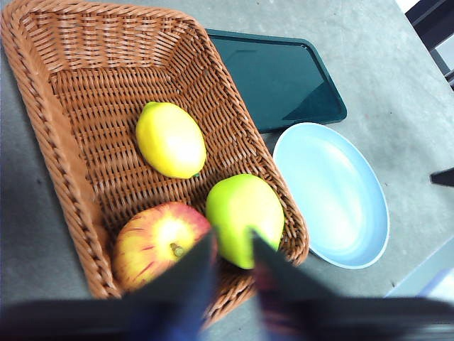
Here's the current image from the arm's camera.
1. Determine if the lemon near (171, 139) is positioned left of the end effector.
yes
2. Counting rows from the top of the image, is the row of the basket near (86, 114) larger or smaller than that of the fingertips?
smaller
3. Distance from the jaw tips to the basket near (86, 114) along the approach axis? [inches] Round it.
~7 inches
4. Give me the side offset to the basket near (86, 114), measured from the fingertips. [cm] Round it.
14 centimeters to the left
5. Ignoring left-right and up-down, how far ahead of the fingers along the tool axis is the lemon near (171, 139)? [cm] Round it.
~16 centimeters
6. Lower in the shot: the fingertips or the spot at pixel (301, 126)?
the fingertips
